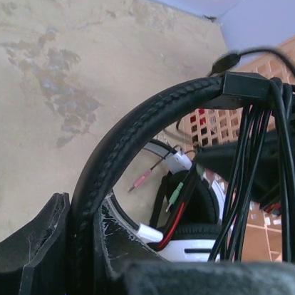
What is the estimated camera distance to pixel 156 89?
610 millimetres

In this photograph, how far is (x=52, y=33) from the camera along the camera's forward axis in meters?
0.476

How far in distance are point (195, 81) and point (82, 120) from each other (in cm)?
35.0

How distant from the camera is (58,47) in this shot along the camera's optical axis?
0.476 metres

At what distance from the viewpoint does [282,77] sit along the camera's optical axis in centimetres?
52.0

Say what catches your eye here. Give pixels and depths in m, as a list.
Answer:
- headband (133,127): 0.119 m

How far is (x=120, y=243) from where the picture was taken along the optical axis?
0.084 meters

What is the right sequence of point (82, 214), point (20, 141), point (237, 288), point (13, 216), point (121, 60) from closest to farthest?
1. point (237, 288)
2. point (82, 214)
3. point (13, 216)
4. point (20, 141)
5. point (121, 60)

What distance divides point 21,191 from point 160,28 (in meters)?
0.494

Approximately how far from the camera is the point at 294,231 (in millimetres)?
136

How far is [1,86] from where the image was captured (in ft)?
1.266

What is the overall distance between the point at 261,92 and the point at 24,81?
35.6 centimetres

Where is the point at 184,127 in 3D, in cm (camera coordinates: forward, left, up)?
(62.1, -6.8, 4.0)

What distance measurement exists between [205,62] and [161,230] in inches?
19.08

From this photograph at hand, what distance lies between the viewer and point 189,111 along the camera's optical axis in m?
0.134

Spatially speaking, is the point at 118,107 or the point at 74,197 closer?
the point at 74,197

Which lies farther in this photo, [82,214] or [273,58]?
[273,58]

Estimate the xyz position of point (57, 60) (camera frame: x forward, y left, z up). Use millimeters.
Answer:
(466, 142, 136)
